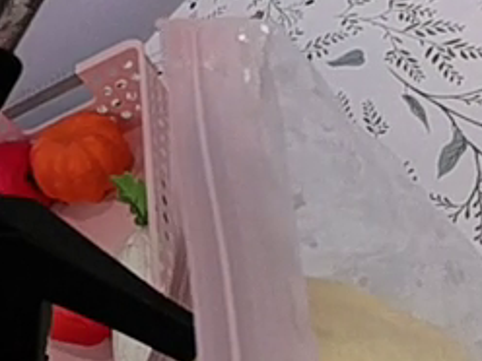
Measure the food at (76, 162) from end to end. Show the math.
Physical size ≈ 7.7 cm
Endpoints: (38, 182), (123, 139)
Apparent size = sqrt((123 - 38)^2 + (182 - 139)^2) = 95 px
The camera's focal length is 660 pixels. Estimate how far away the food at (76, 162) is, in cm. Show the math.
Depth = focal length * physical size / apparent size = 660 * 7.7 / 95 = 53.5 cm
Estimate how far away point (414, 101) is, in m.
0.46
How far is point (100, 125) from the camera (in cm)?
53.2
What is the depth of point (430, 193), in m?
0.41
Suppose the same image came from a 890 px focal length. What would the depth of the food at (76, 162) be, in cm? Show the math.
Depth = focal length * physical size / apparent size = 890 * 7.7 / 95 = 72.1 cm
